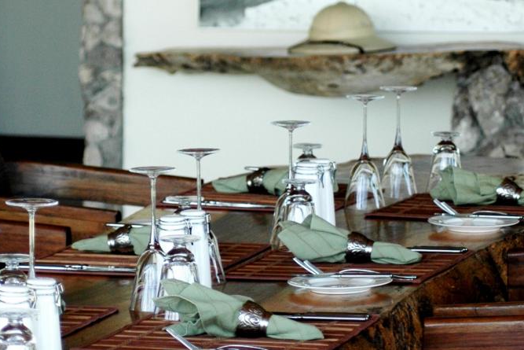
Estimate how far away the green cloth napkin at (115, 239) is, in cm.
428.9
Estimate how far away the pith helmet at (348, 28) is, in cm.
653.6
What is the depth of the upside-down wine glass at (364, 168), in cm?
473.9
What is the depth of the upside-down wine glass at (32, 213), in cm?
371.4
